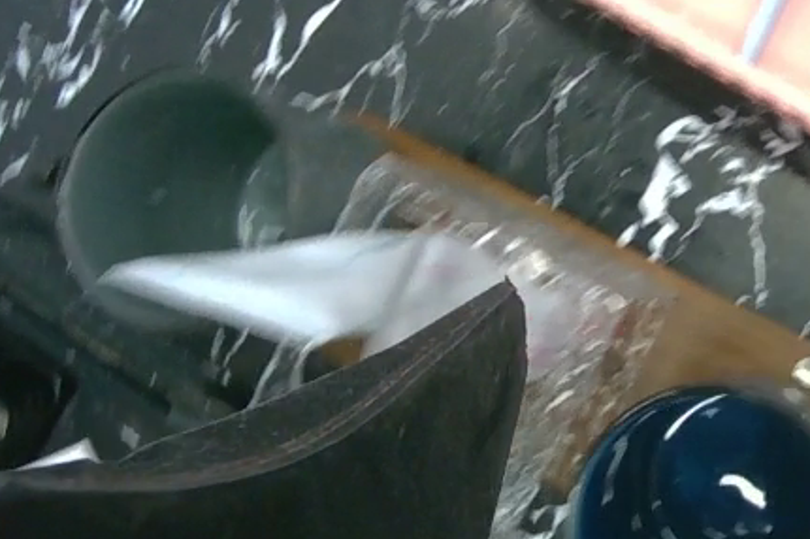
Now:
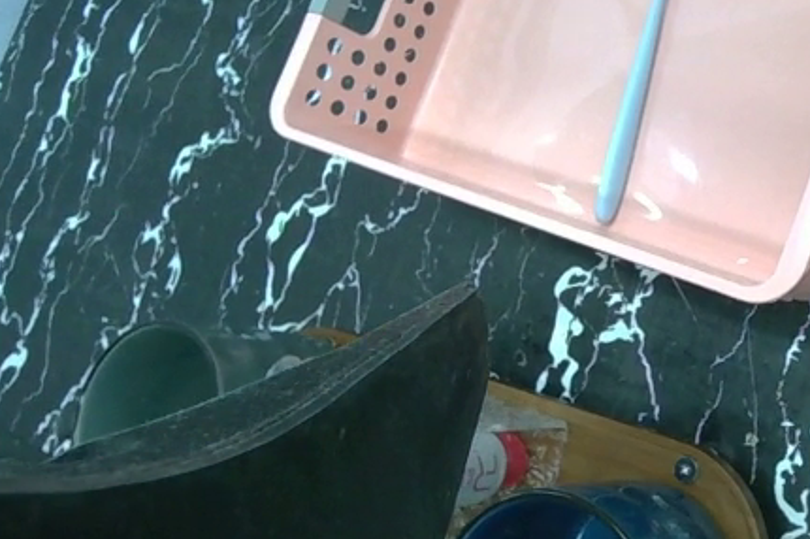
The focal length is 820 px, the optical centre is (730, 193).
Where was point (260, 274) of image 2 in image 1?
[264, 27]
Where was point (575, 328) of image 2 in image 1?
[678, 187]
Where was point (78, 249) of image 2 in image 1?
out of view
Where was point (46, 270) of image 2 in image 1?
out of view
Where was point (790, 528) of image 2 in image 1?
out of view
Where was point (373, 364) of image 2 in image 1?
on the gripper
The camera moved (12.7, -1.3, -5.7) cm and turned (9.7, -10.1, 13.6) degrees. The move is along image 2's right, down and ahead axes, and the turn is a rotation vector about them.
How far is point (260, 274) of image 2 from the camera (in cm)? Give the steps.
Same point in image 1: (264, 27)
Lens distortion: small
With the camera's turn undone = (264, 27) rotated by (-9.7, 10.1, -13.6) degrees = (434, 262)
Parallax in x = 434 - 260 = 174 px
Pixels from centre = 434 - 730 = -296 px
Depth = (focal length * move right - pixels from centre * move ahead) / parallax = (820 * 12.7 - (-296) * (-5.7)) / 174 = (10414 - 1687.2) / 174 = 8726.8 / 174 = 50.2 cm
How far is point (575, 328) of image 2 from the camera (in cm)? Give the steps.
Same point in image 1: (678, 187)
Lens distortion: small
With the camera's turn undone = (678, 187) rotated by (-9.7, 10.1, -13.6) degrees = (839, 322)
Parallax in x = 839 - 575 = 264 px
Pixels from centre = 839 - 730 = 109 px
Depth = (focal length * move right - pixels from centre * move ahead) / parallax = (820 * 12.7 - 109 * (-5.7)) / 264 = (10414 - (-621.3)) / 264 = 11035.3 / 264 = 41.8 cm
